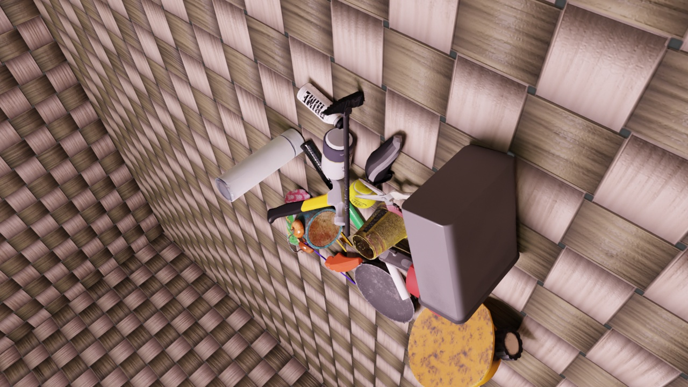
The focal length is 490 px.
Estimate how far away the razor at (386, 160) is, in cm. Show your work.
Edge pixels: (393, 135), (376, 185)
Physical size parallel to the image plane ≈ 10.3 cm
Apparent size = √((393 - 376)² + (185 - 135)²) = 53 px
Depth = focal length × physical size / apparent size = 490 × 10.3 / 53 = 95.2 cm
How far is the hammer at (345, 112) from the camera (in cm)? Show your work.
Edge pixels: (360, 88), (345, 235)
Physical size parallel to the image plane ≈ 29.5 cm
Apparent size = √((360 - 345)² + (235 - 88)²) = 148 px
Depth = focal length × physical size / apparent size = 490 × 29.5 / 148 = 97.7 cm
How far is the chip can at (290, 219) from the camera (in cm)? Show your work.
Edge pixels: (303, 188), (289, 243)
Physical size parallel to the image plane ≈ 16.5 cm
Apparent size = √((303 - 289)² + (243 - 188)²) = 57 px
Depth = focal length × physical size / apparent size = 490 × 16.5 / 57 = 141.8 cm
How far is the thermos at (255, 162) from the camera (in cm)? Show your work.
Edge pixels: (219, 193), (301, 135)
Physical size parallel to the image plane ≈ 23.5 cm
Apparent size = √((301 - 219)² + (193 - 135)²) = 100 px
Depth = focal length × physical size / apparent size = 490 × 23.5 / 100 = 115.2 cm
